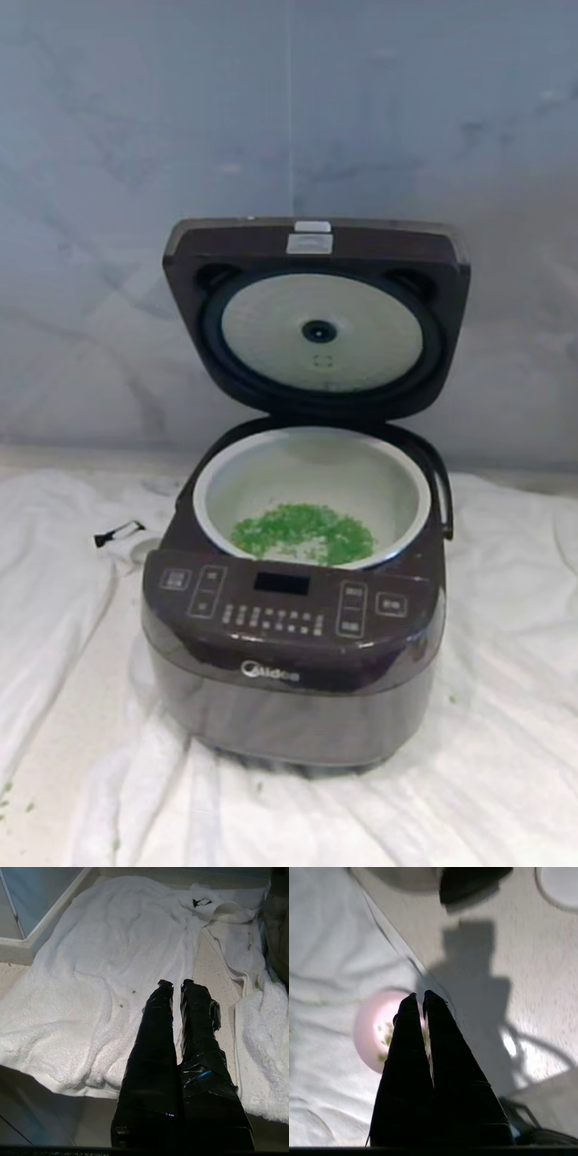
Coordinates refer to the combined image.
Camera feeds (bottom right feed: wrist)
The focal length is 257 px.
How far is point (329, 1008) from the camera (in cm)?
42.7
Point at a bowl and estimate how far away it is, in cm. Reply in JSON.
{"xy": [368, 1027], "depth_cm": 40.4}
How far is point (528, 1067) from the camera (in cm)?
34.4
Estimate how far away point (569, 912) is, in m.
0.326
